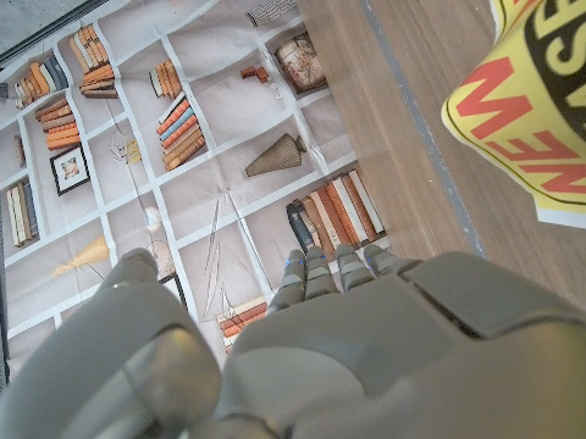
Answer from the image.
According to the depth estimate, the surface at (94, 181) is 62.8 cm from the camera.
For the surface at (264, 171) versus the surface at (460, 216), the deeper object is the surface at (264, 171).
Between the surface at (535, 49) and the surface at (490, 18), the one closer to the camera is the surface at (535, 49).
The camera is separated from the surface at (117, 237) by 58.6 cm.
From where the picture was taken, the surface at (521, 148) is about 14.4 cm away.
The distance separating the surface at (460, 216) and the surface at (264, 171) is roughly 39.0 cm.
